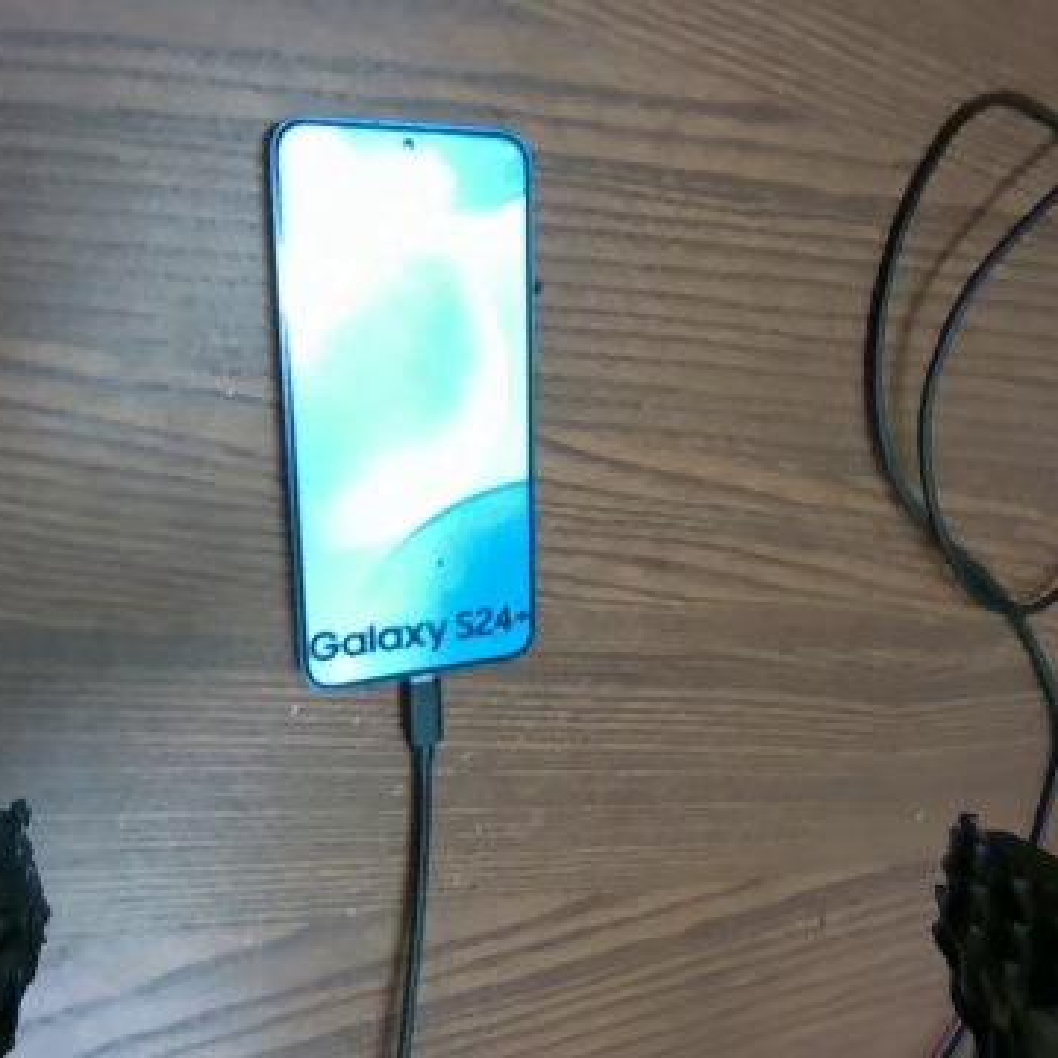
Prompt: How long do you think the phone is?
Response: close to 15.7 centimeters

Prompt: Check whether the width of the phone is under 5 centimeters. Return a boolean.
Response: False

